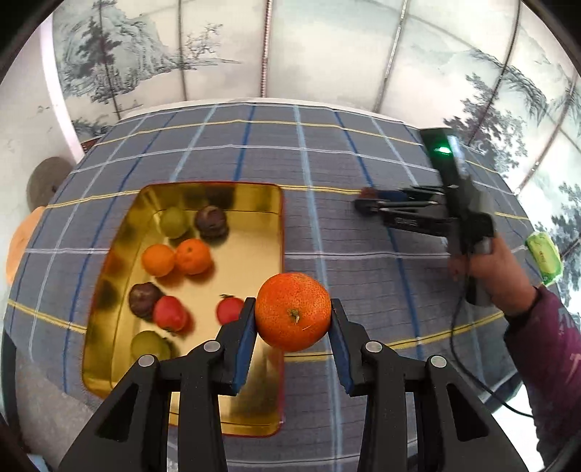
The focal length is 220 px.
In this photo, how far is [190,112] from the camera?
419mm

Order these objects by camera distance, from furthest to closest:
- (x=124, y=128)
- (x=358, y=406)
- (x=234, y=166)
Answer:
(x=124, y=128), (x=234, y=166), (x=358, y=406)

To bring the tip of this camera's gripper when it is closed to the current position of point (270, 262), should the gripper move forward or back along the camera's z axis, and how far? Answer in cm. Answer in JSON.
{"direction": "forward", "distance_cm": 8.8}

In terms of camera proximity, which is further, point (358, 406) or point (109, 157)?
point (109, 157)

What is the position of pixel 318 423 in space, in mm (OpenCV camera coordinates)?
(22, 143, 136)

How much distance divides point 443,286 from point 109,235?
0.416 m

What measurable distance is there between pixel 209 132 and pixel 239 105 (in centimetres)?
15.1

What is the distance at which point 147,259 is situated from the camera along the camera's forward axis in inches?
6.81

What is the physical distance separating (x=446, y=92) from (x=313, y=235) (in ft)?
3.149

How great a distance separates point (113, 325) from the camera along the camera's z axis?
0.158 m

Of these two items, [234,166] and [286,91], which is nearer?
[234,166]

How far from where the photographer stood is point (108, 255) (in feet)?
0.550

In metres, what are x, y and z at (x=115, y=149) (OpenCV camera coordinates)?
(-0.371, -0.202, 0.329)

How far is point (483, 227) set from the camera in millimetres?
137

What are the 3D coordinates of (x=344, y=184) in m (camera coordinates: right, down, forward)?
(0.073, -0.085, 0.297)

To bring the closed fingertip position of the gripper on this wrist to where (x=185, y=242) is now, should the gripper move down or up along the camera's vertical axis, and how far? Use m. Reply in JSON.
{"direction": "up", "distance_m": 0.037}

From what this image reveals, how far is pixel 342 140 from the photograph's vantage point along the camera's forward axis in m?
0.374

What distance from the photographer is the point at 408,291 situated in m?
0.210

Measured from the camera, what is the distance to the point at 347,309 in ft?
0.643

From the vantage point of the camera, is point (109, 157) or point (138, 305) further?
point (109, 157)

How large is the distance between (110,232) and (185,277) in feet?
0.460

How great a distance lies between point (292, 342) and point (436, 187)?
0.248 meters

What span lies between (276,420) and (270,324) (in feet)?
0.223

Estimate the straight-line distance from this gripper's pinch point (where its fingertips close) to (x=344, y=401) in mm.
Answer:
105

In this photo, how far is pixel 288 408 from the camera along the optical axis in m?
0.143

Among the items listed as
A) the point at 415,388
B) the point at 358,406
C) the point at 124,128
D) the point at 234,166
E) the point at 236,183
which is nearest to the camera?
the point at 415,388

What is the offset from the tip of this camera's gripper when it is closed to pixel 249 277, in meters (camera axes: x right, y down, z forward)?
(-0.039, -0.004, 0.076)
